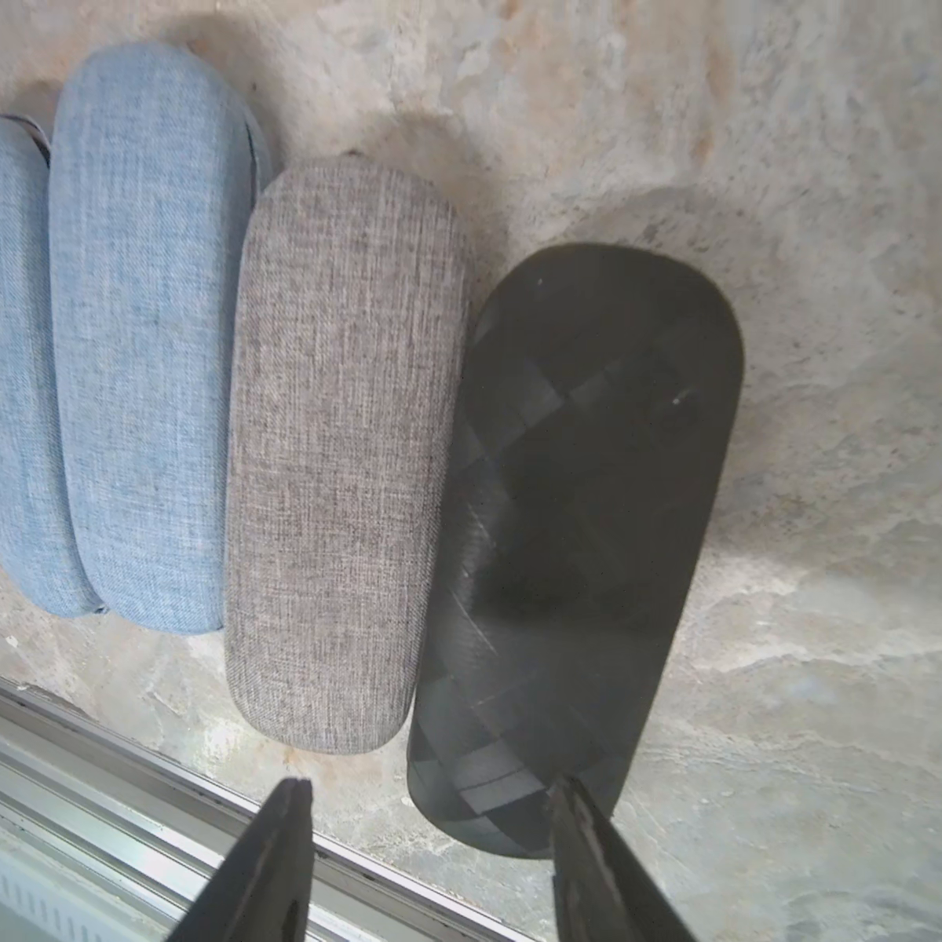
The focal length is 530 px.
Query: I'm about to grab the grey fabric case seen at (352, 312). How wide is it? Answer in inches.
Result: Just about 2.3 inches.
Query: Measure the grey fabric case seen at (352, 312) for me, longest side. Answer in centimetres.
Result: I'd say 15.2 centimetres.
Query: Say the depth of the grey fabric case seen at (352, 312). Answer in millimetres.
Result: Its depth is about 125 millimetres.
